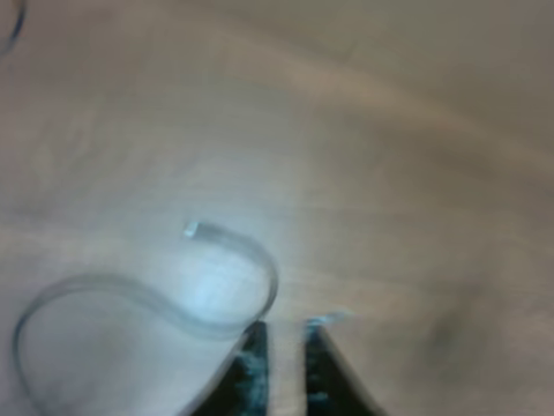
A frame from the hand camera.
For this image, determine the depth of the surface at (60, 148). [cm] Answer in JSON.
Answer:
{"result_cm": 46.2}
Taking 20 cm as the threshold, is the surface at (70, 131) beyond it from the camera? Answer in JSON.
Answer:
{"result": true}
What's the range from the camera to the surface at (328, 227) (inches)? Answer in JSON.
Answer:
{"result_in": 22.1}
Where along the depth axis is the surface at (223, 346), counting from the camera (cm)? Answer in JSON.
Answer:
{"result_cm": 47.0}
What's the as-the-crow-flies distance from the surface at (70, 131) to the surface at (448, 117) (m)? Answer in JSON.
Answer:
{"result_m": 0.639}
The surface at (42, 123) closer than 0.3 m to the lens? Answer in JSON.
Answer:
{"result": false}
